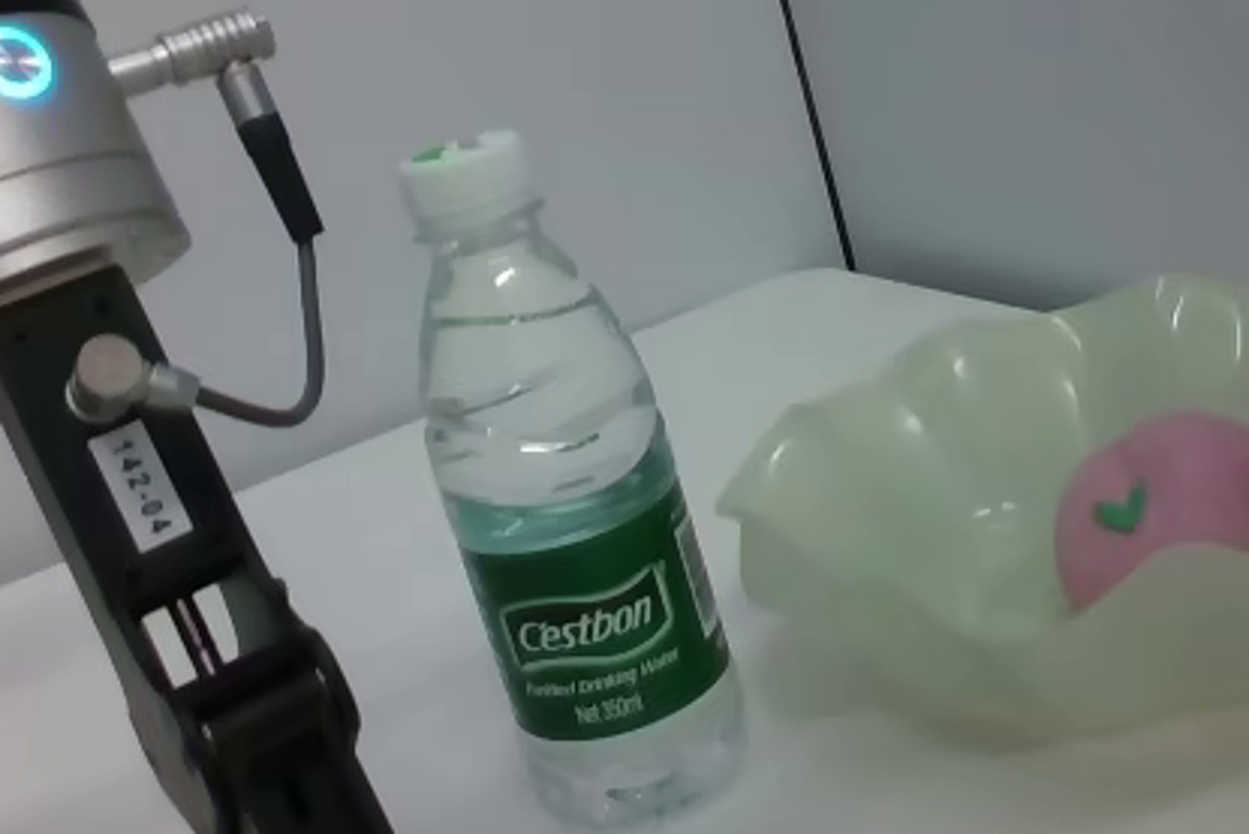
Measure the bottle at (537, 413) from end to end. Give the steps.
True size ≈ 17.8 cm
Edges: (456, 142), (658, 814)
Size in the image = sqrt((658 - 456)^2 + (814 - 142)^2) = 702 px
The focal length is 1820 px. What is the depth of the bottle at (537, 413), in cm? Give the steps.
Distance from the camera = focal length * true size / size in the image = 1820 * 17.8 / 702 = 46.1 cm
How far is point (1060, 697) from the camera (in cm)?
43.5
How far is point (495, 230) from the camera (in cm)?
43.6
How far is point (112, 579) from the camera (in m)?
0.320
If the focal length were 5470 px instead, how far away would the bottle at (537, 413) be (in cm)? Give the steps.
Distance from the camera = focal length * true size / size in the image = 5470 * 17.8 / 702 = 138.7 cm
